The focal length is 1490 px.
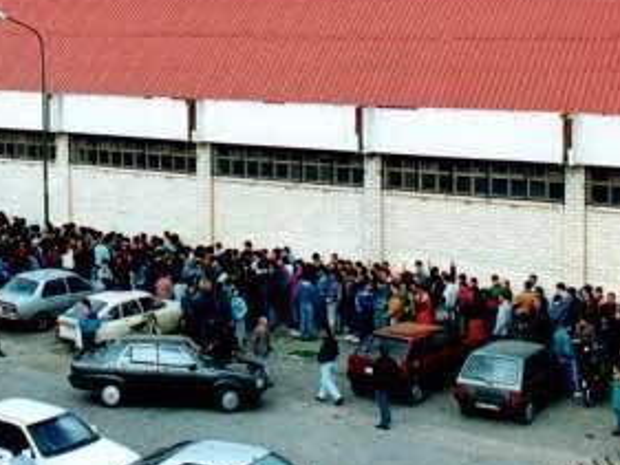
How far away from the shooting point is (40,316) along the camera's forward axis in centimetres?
3264

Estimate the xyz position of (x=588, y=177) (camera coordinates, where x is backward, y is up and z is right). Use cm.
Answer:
(-3226, 119, 593)

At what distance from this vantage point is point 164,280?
107 feet

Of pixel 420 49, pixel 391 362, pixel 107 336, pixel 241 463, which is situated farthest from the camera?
pixel 420 49

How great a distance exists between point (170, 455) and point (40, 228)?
70.2 ft

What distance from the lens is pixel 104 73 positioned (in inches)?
1610

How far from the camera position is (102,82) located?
133ft

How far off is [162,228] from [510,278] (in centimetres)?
1051

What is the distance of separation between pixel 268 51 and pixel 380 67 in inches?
144

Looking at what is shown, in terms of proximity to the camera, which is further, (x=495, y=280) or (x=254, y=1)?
(x=254, y=1)

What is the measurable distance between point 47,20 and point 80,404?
20245mm

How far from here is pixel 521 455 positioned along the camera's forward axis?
24.3 meters

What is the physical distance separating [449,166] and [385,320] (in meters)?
5.04

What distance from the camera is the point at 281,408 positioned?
88.0 feet

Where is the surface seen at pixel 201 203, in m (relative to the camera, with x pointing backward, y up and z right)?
(-38.41, 0.74, -2.79)

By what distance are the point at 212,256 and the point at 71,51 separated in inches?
421

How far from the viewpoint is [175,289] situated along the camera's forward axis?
32882mm

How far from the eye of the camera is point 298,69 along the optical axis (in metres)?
37.6

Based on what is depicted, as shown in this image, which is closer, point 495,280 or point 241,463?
point 241,463

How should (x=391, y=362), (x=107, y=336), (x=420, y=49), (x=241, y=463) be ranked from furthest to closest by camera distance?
(x=420, y=49) → (x=107, y=336) → (x=391, y=362) → (x=241, y=463)

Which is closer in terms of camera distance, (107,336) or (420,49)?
(107,336)

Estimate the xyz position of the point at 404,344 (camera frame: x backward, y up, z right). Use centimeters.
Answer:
(-2727, -203, 171)

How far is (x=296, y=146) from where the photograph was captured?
119ft
